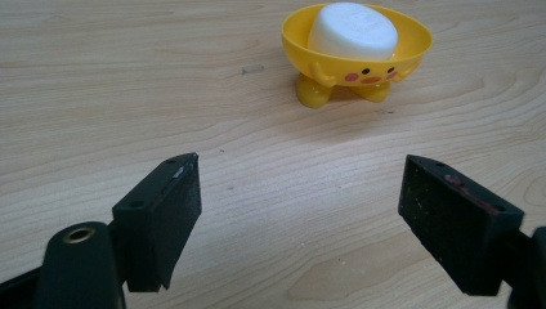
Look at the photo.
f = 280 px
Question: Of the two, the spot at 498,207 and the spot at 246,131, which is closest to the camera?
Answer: The spot at 498,207

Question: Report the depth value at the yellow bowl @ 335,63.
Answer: 0.194 m

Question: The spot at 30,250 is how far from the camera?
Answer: 0.152 m

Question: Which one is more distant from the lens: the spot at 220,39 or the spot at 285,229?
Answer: The spot at 220,39

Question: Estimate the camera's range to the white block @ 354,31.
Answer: 0.199 m

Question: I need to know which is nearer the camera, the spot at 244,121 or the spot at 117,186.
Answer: The spot at 117,186

